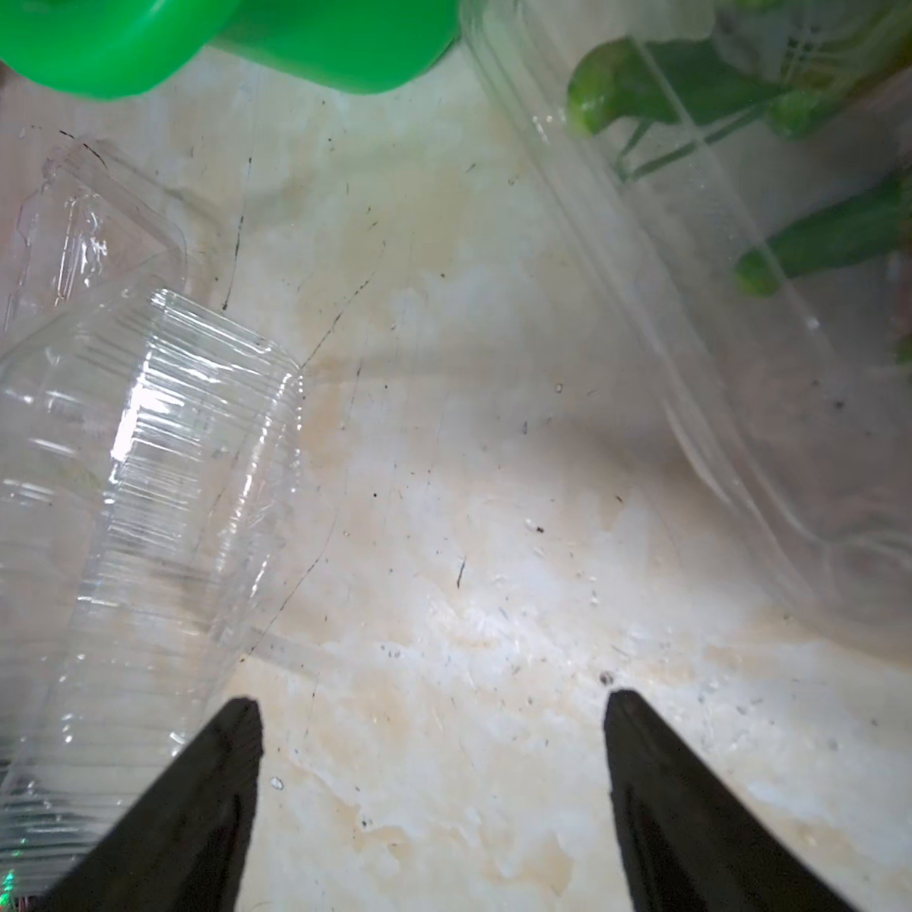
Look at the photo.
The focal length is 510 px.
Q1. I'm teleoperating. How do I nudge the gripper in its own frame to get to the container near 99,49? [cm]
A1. 6 to the left, then 11 up, then 5 forward

